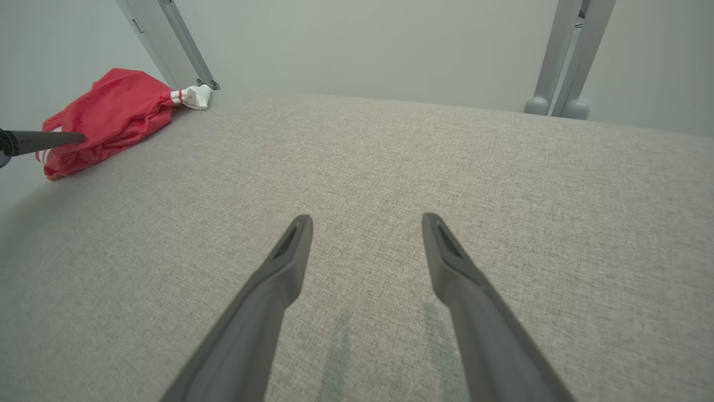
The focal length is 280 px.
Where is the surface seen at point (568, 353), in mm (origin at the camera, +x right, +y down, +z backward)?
(98, 71, -123)

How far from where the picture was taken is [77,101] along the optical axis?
0.34m

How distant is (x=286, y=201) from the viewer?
0.746 ft

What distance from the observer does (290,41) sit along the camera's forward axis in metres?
0.70

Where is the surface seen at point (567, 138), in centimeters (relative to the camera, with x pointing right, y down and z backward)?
(19.0, -5.6, -24.2)

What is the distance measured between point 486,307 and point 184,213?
0.829 ft

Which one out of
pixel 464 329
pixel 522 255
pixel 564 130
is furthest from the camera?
pixel 564 130

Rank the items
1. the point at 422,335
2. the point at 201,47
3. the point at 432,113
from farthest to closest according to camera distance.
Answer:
the point at 201,47 → the point at 432,113 → the point at 422,335

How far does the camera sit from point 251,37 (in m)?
0.74

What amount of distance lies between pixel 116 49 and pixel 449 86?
0.86 meters

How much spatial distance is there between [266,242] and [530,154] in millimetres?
223

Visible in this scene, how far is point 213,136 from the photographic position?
33.8 cm

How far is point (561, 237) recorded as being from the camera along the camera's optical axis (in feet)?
0.54

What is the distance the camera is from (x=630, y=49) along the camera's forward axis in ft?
1.36

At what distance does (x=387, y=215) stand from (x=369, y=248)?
0.097 feet

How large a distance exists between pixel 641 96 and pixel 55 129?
90.1cm

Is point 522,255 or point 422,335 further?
point 522,255

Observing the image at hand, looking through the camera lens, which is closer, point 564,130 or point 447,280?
point 447,280

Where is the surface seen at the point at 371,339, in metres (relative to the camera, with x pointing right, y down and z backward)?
(0.008, 0.073, -0.143)

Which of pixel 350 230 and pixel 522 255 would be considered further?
pixel 350 230

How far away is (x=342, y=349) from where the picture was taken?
14.2 centimetres

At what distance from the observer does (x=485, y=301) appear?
0.236 feet

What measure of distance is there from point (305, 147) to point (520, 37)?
455 millimetres
